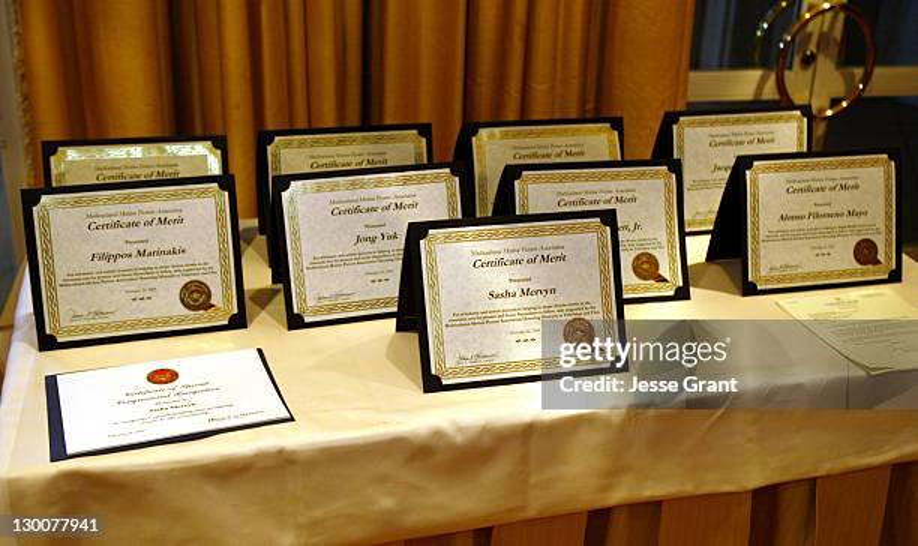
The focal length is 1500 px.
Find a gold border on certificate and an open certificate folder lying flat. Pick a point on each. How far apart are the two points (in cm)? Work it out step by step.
Gold border on certificate: pixel (134, 200), depth ≈ 206.2 cm
Open certificate folder lying flat: pixel (159, 404), depth ≈ 191.8 cm
Offset in the image plane ≈ 27.6 cm
Depth offset = 206.2 − 191.8 = 14.4 cm
Distance = √(offset in the image plane² + depth offset²) = √(27.6² + 14.4²) = 31.1 cm
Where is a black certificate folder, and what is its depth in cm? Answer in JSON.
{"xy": [510, 294], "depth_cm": 201.7}
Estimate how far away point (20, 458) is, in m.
1.819
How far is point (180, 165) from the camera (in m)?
2.261
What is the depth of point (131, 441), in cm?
184.7
